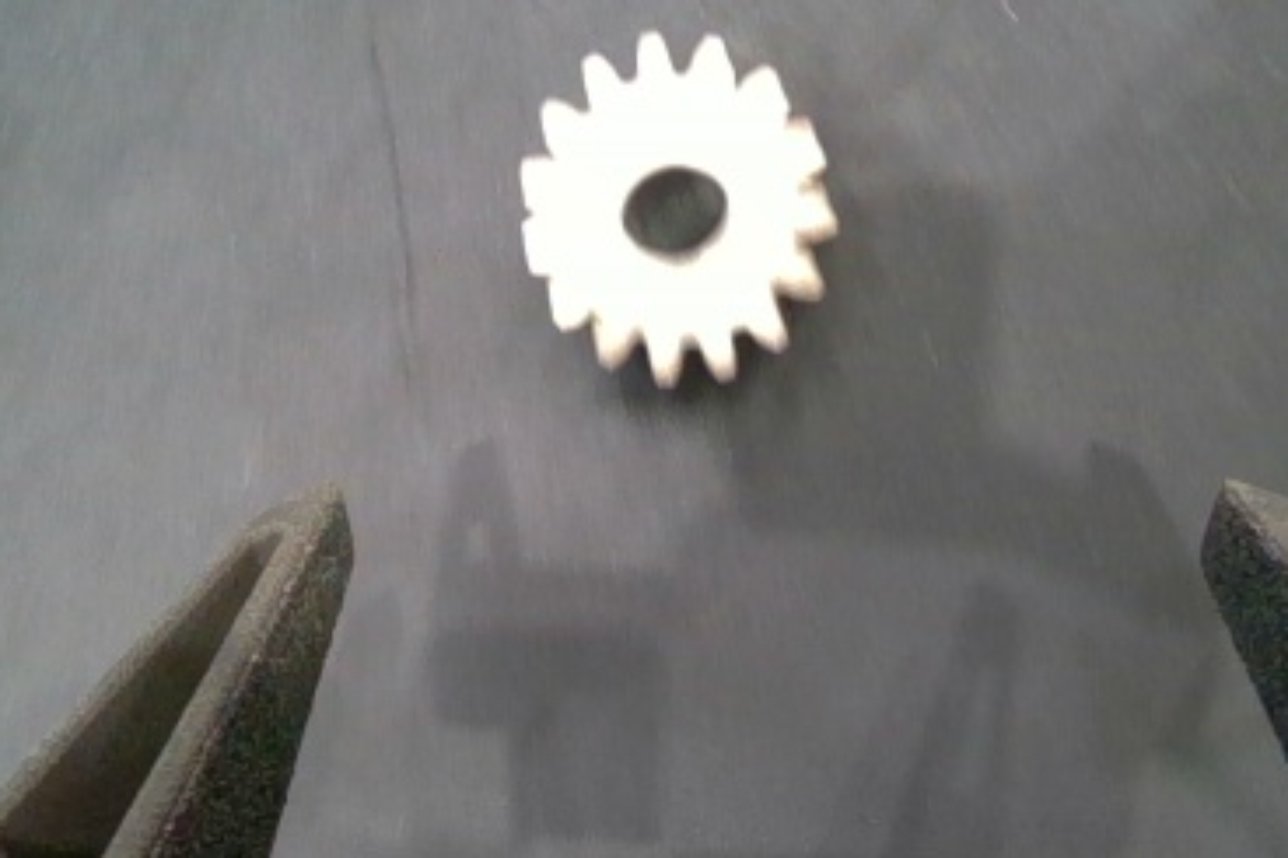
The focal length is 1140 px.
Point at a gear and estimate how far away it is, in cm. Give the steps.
Location: (677, 201)
Endpoints: (537, 275), (816, 145)
Size in pixels = √((816 - 537)² + (275 - 145)²) = 308 px
Actual size ≈ 4.3 cm
Distance = focal length · actual size / size in pixels = 1140 · 4.3 / 308 = 15.9 cm
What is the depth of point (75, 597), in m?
0.204
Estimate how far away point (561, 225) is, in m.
0.163
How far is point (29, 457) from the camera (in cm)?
19.8
